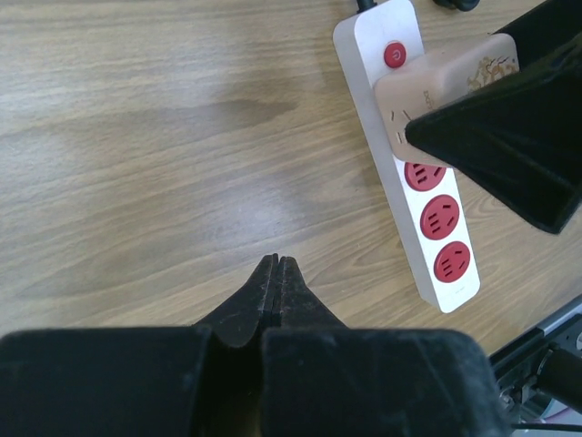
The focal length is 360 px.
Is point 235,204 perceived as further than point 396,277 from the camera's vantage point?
No

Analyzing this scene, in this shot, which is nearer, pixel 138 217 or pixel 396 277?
pixel 138 217

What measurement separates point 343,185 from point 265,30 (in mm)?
116

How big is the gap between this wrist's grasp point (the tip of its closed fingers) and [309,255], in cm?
11.8

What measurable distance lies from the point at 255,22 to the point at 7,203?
167 mm

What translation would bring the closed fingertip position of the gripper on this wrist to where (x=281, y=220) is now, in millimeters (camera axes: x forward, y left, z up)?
(99, 3, 18)

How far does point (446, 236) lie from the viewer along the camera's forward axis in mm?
285

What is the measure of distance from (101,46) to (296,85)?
11.3 centimetres

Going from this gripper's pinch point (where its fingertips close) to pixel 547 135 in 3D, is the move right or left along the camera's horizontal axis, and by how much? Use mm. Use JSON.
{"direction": "right", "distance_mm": 99}

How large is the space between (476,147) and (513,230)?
0.284 metres

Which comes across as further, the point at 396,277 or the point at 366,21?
the point at 396,277

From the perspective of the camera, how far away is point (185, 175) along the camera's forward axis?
21.2 centimetres

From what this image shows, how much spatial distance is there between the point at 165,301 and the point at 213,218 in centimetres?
6.0

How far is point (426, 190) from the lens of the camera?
265mm

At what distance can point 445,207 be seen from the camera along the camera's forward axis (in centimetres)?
27.9

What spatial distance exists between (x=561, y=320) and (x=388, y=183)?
1.247 feet

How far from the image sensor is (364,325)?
12.11 inches

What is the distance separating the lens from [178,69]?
198mm

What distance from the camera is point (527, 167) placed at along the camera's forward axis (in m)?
0.138

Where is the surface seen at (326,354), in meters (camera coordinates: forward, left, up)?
(0.032, -0.003, -0.012)

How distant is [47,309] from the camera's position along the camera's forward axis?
7.57 inches

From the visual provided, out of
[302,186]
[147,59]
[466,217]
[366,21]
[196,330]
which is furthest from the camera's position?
[466,217]

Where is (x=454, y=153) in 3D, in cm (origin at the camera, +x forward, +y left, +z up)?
(16.1, -7.3, 3.2)

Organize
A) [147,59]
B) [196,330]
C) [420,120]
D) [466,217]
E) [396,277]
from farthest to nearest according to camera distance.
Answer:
[466,217] → [396,277] → [147,59] → [420,120] → [196,330]

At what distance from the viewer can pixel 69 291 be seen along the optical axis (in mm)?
196

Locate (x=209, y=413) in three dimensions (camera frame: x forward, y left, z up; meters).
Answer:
(0.044, 0.010, -0.024)

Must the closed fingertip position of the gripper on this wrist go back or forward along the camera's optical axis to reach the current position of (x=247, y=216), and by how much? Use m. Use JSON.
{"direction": "forward", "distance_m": 0.086}
